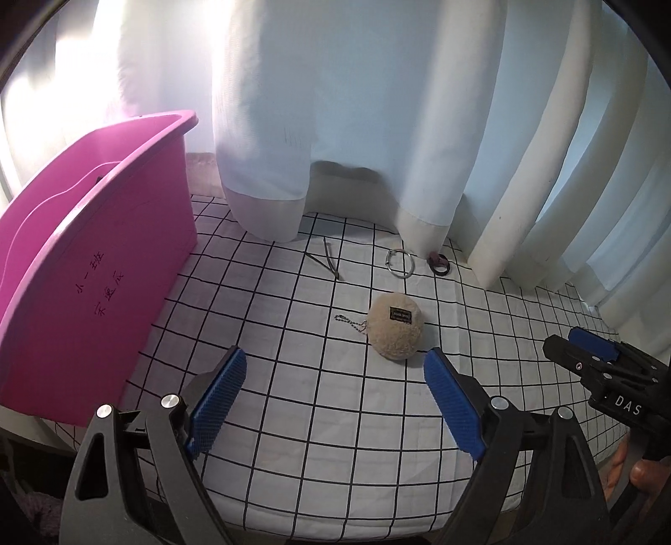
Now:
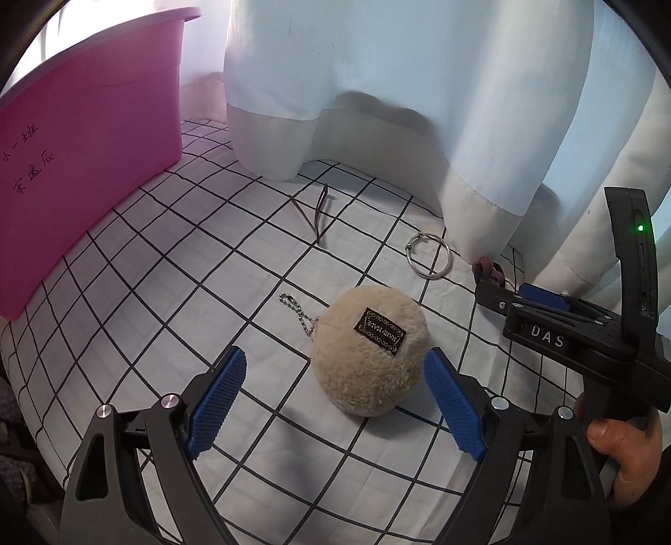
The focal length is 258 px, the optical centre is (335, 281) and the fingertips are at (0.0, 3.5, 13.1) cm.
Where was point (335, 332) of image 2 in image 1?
[382, 323]
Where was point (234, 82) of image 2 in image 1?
[237, 174]
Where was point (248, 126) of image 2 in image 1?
[256, 207]
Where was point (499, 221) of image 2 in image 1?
[437, 231]
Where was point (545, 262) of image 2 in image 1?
[472, 244]
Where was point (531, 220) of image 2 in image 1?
[457, 218]
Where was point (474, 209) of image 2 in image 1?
[420, 228]
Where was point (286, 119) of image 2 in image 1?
[289, 200]
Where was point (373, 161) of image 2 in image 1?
[341, 206]
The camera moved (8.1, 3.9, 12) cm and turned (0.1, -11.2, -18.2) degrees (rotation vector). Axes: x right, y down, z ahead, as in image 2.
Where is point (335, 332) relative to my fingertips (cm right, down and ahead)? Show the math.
Match in image 1: (382, 323)
Lens distortion: small
Without the rotation = (382, 323) rotated by (-0.1, 11.2, 18.2) degrees = (419, 347)
Shift in x = 419 - 335 = 84 px
Pixels from centre = 419 - 335 = 84 px
Depth = (focal length * move right - pixels from centre * move ahead) / shift = (258 * 8.1 - 84 * 12) / 84 = (2089.8 - 1008) / 84 = 1081.8 / 84 = 12.9 cm
Right of the camera = (x - centre x) * depth / focal length = (335 - 335) * 12.9 / 258 = 0.0 cm
Down from the camera = (y - centre y) * depth / focal length = (332 - 281) * 12.9 / 258 = 2.5 cm
Offset = (right, down, depth) - fingertips = (0.0, 2.5, 12.9) - (0.0, 3.5, 13.1) = (0.0, -1.0, -0.2) cm
Between the fingers? yes
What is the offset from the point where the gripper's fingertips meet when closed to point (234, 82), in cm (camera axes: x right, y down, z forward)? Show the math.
Match in image 1: (237, 174)
Lens distortion: too large to triangulate
Estimated depth: about 18.0 cm
Right of the camera: about -9.7 cm
Down from the camera: about -19.2 cm
Offset = (right, down, depth) - fingertips = (-9.7, -19.2, 18.0) - (0.0, 3.5, 13.1) = (-9.7, -22.7, 4.9) cm
Between the fingers? no
